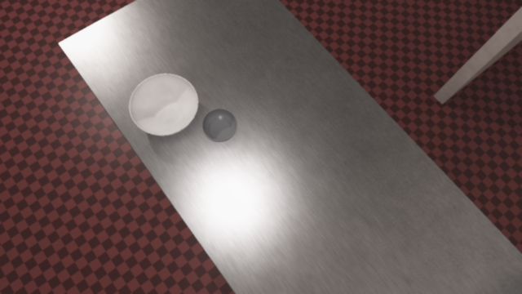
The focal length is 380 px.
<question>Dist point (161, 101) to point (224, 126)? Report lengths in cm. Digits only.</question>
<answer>18</answer>
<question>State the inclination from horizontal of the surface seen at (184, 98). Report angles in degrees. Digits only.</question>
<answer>31</answer>
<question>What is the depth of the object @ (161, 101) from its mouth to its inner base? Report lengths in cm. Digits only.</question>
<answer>5</answer>
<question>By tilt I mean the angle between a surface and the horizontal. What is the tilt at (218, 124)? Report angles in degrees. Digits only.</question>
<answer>1</answer>
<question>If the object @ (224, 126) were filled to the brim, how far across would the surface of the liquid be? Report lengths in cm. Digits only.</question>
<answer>8</answer>
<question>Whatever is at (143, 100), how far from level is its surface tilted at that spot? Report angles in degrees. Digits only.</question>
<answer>38</answer>
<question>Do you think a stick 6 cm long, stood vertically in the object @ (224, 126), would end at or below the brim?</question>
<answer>Nope.</answer>
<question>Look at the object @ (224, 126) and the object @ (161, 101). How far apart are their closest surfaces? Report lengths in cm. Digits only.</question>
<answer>2</answer>
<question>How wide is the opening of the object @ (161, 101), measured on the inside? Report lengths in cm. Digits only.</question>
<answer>17</answer>
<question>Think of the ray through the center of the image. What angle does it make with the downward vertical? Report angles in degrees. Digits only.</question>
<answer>20</answer>
